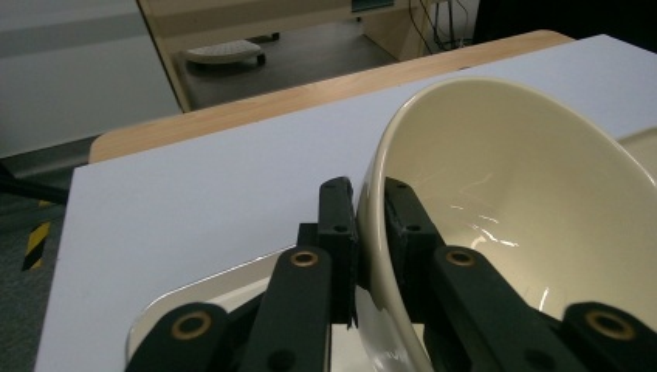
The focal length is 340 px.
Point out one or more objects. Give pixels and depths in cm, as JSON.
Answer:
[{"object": "bowl", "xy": [529, 217], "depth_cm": 13.7}]

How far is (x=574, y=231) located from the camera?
4.84 inches

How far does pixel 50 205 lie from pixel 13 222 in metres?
0.111

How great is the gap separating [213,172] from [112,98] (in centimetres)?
117.6

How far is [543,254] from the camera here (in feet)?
0.445

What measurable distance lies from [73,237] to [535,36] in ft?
2.502

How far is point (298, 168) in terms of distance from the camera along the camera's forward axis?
1.153ft

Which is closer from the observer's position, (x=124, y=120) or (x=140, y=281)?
(x=140, y=281)

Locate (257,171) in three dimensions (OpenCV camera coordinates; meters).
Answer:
(-0.074, -0.015, 0.349)

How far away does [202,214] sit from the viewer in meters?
0.309

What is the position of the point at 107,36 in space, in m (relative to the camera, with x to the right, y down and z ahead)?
(-0.745, -0.503, 1.122)

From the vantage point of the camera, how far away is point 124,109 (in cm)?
129.1

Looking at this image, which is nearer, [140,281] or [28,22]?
[140,281]

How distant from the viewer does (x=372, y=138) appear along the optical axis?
0.382 m

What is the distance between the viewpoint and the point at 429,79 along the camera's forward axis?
1.555 feet

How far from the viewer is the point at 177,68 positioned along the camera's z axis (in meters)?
1.388

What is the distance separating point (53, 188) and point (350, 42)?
1626mm

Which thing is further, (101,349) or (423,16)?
(423,16)
